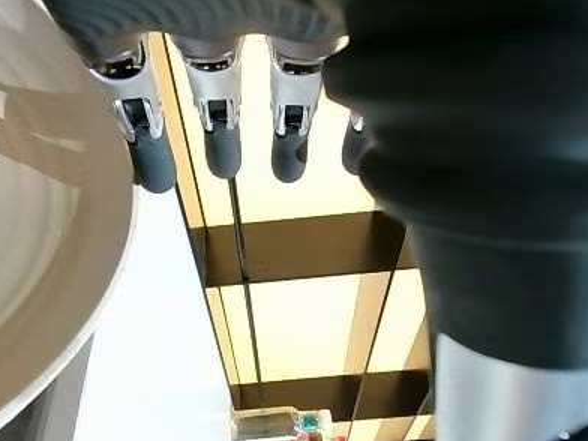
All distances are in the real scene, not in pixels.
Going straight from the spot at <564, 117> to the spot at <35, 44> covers six inches.
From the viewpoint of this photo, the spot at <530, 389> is three inches away.
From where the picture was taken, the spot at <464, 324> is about three inches away.
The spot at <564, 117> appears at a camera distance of two inches.
